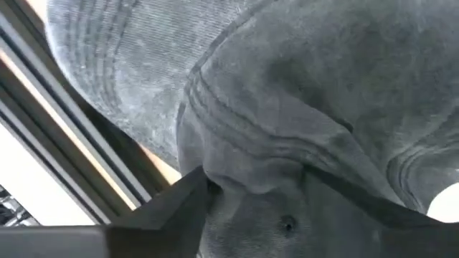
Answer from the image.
- depth from camera for the cloth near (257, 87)
Roughly is fine.
- Approximately 9 cm.
- Up or down in the image to point at the cloth?
- Move up in the image.
